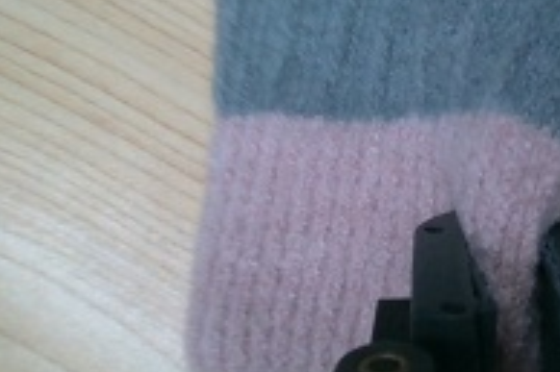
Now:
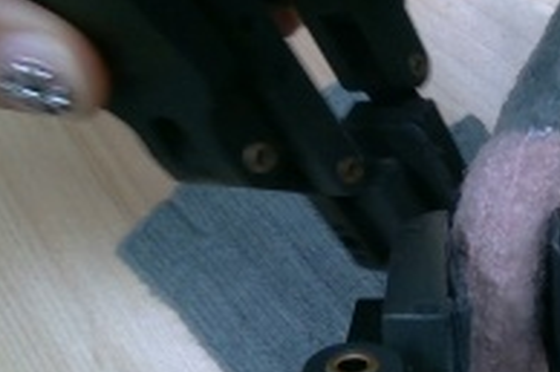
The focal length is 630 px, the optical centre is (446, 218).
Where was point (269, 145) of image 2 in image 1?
moved
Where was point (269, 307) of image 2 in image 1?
out of view
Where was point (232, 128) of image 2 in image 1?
moved
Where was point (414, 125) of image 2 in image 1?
moved
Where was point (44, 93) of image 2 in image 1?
moved
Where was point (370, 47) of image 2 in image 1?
moved
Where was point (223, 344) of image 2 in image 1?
out of view
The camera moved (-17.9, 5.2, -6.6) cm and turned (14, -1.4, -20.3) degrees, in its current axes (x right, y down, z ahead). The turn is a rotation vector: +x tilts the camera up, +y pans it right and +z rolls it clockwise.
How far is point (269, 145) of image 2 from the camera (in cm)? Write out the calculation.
Same point in image 1: it moved, so can't triangulate
Depth ≈ 10.7 cm
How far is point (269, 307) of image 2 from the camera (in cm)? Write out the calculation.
Same point in image 1: out of view, so can't triangulate
Depth ≈ 18.4 cm
